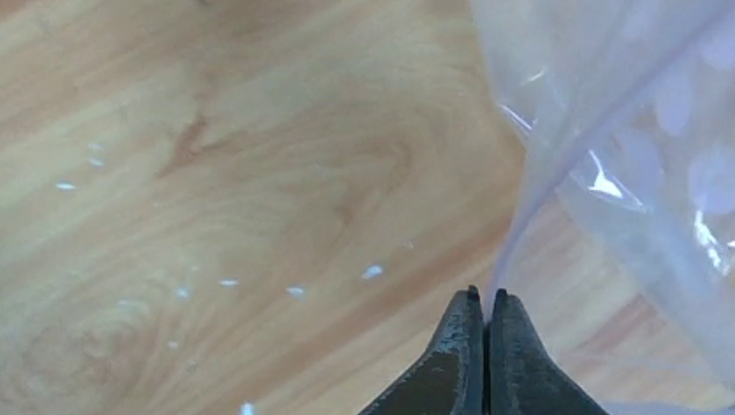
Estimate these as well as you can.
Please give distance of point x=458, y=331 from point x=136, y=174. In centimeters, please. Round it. 15 centimeters.
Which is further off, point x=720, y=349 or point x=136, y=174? Point x=720, y=349.
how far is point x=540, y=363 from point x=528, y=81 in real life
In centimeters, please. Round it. 19 centimeters.
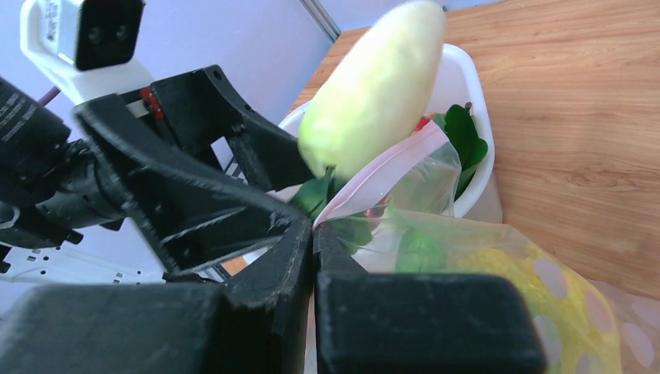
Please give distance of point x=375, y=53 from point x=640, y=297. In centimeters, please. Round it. 33 centimeters.
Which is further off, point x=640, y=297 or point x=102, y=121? Point x=640, y=297.
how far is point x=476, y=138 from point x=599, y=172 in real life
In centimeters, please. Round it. 18 centimeters.
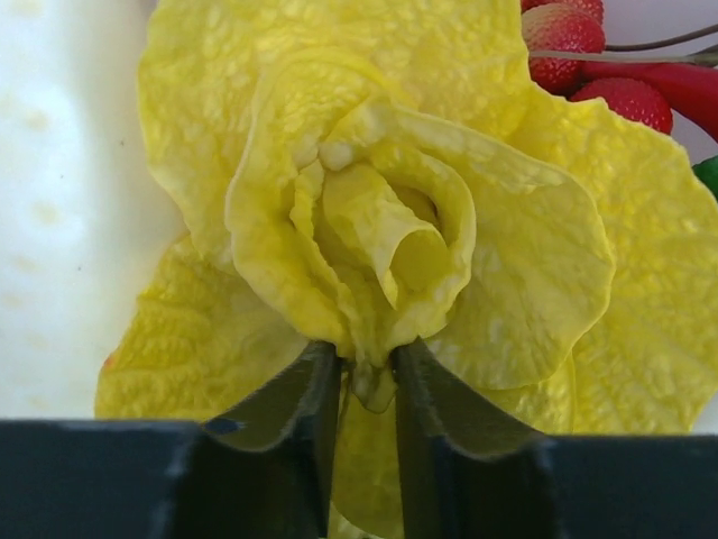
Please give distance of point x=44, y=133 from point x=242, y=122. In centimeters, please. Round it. 4 centimeters.
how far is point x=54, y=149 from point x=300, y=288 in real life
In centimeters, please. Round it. 6 centimeters.
